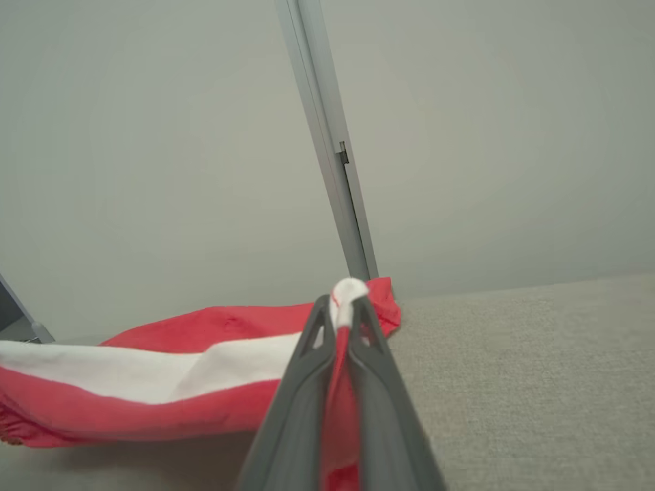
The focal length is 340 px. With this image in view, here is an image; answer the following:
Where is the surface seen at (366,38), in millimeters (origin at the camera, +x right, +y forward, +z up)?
(55, 494, 292)

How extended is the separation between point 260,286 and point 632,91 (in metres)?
0.689

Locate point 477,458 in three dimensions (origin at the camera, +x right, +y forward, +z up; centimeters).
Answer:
(7.6, 16.0, -10.9)

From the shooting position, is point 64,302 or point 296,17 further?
point 64,302

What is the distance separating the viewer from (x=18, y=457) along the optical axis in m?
0.250

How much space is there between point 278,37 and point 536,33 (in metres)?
0.359

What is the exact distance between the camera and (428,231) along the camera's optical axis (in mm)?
581

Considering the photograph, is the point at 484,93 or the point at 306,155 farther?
the point at 306,155

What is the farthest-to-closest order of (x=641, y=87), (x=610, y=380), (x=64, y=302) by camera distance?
1. (x=64, y=302)
2. (x=641, y=87)
3. (x=610, y=380)

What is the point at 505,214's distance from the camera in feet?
1.757

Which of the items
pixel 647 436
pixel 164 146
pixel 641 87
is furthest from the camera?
pixel 164 146

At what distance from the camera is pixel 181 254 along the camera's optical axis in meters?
0.754

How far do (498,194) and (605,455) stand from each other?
44.2 centimetres

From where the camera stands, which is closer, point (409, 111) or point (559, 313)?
point (559, 313)

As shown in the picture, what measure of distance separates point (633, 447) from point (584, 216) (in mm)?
457

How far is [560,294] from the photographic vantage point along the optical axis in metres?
0.282

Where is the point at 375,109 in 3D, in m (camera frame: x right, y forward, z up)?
(0.073, 0.528, 0.207)

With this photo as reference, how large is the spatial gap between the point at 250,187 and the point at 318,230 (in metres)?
0.153

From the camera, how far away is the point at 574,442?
155 millimetres

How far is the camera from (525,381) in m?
0.198

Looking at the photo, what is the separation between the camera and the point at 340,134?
560 millimetres

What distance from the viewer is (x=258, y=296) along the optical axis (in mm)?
751

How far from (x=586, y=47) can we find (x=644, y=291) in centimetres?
34.3
